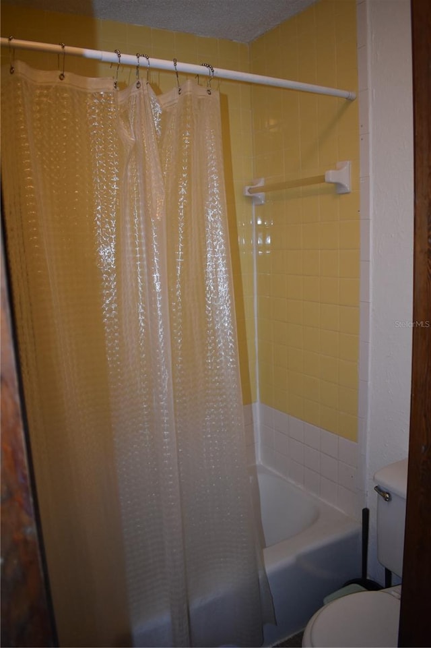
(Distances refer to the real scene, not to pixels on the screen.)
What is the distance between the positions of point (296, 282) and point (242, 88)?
3.33 ft

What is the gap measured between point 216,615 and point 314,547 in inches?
18.2

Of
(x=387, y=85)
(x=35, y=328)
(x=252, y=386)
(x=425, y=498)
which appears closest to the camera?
(x=425, y=498)

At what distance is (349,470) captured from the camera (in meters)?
2.07

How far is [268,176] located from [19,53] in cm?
118

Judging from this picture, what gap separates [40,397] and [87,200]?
23.3 inches

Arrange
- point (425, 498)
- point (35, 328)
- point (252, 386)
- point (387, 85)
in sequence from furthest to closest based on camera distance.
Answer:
point (252, 386) → point (387, 85) → point (35, 328) → point (425, 498)

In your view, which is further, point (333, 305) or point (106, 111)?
point (333, 305)

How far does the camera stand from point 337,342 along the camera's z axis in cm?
209

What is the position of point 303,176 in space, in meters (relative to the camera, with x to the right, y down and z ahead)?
(0.40, -0.66, 2.20)

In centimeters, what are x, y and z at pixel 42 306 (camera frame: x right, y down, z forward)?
(-49, -5, 139)

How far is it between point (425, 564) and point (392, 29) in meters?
1.69

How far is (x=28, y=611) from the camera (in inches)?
19.1

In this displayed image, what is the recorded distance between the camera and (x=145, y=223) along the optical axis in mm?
1465

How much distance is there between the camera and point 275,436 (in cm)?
252

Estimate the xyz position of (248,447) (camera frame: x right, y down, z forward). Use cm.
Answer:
(17, 66, 262)

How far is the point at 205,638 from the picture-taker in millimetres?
1713

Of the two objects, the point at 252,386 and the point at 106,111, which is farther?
the point at 252,386

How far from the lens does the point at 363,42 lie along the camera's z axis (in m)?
1.80

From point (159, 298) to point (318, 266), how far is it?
914mm

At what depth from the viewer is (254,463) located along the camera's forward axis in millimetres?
2617

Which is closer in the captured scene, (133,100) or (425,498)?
(425,498)

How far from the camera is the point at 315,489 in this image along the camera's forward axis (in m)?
2.27
